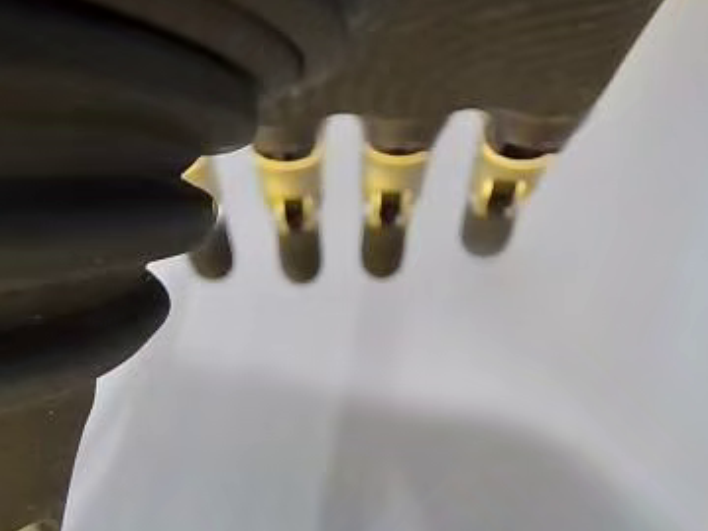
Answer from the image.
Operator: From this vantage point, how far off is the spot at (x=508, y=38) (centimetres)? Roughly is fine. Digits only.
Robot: 8
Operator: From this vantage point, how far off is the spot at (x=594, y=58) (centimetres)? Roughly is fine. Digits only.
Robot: 8
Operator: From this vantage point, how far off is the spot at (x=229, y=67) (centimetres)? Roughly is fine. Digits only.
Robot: 6
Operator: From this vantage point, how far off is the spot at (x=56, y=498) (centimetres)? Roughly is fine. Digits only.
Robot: 8
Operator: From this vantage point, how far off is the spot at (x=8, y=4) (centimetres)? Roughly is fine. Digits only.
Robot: 5
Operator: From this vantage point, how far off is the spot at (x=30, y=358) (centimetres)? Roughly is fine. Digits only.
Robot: 7
